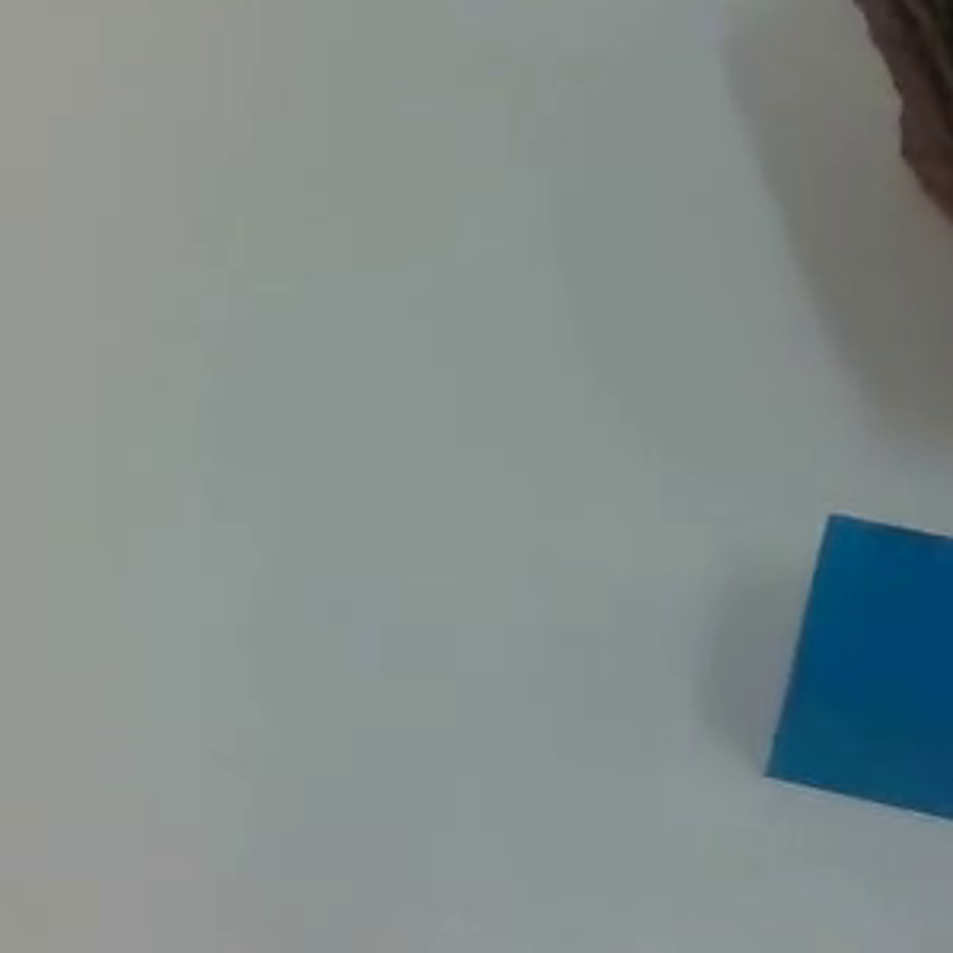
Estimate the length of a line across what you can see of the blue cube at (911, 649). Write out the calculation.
True size ≈ 6.6 cm
Edge pixels: (875, 803), (939, 536)
Size in pixels = sqrt((939 - 875)^2 + (803 - 536)^2) = 275 px
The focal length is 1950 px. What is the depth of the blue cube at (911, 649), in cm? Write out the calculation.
Distance = focal length * true size / size in pixels = 1950 * 6.6 / 275 = 46.8 cm
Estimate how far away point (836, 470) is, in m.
0.53
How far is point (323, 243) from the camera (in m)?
0.58
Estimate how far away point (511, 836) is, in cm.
47.4
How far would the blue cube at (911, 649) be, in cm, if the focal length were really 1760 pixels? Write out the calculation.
Distance = focal length * true size / size in pixels = 1760 * 6.6 / 275 = 42.2 cm
